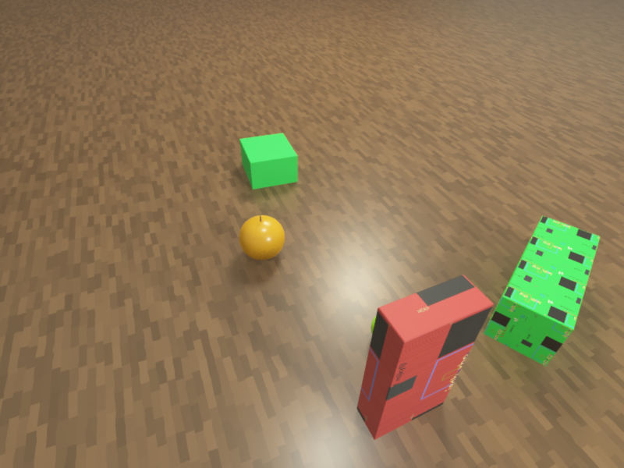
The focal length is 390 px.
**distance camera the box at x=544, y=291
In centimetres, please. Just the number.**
45.7

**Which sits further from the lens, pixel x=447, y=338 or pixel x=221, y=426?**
pixel x=221, y=426

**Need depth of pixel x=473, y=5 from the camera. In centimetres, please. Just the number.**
208.1

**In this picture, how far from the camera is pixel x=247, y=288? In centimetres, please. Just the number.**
54.7

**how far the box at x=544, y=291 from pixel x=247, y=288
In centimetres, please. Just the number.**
37.3

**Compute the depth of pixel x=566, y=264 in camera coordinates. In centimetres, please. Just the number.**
49.3

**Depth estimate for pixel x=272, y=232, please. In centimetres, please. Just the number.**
55.5

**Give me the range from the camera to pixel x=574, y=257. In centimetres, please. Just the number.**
50.2

